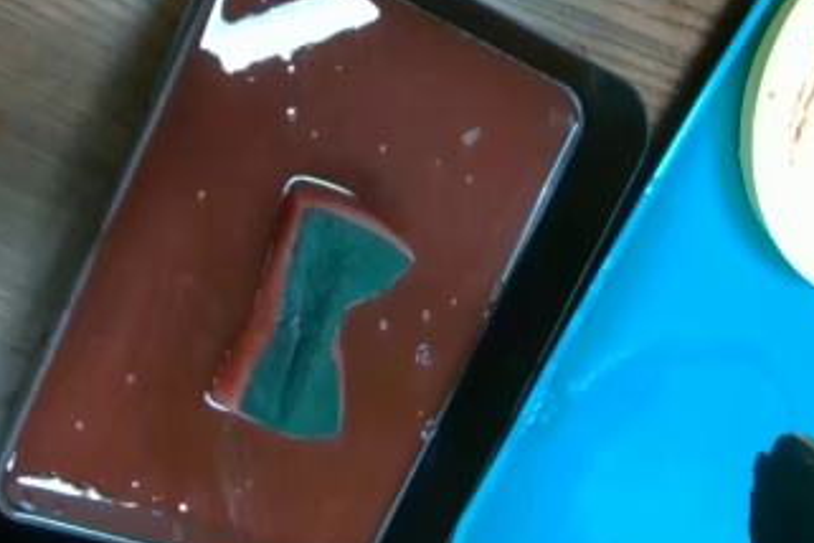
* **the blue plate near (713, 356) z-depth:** 41.3 centimetres
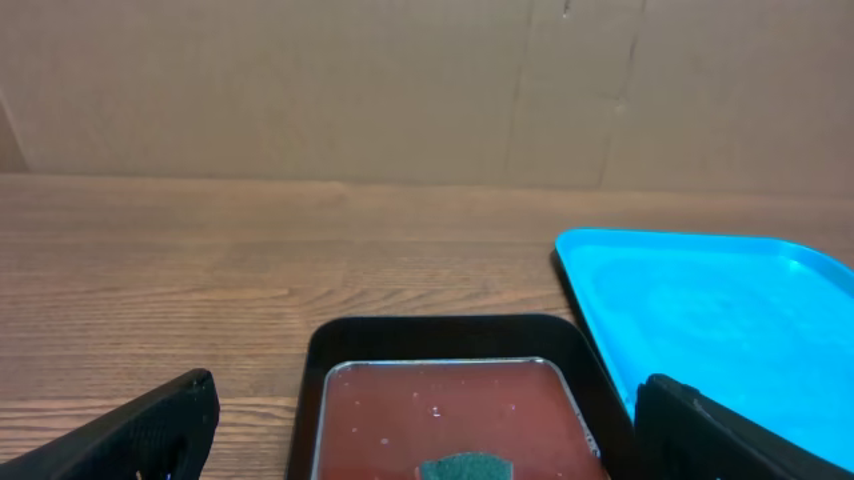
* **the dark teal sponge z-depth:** 22.7 centimetres
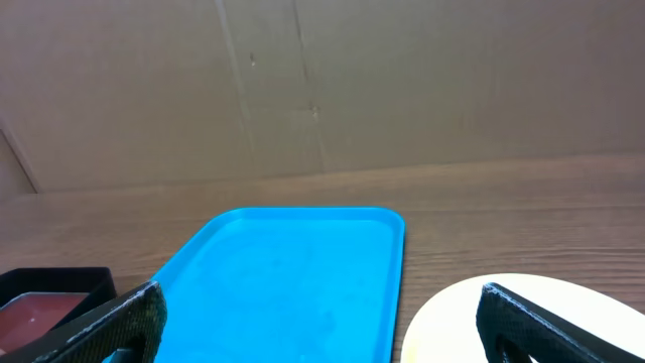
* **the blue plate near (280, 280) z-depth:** 38.1 centimetres
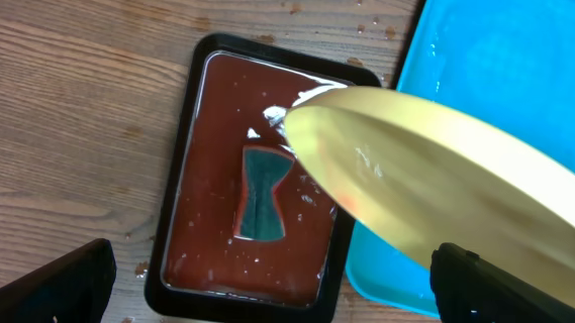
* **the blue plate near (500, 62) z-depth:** 37.9 centimetres
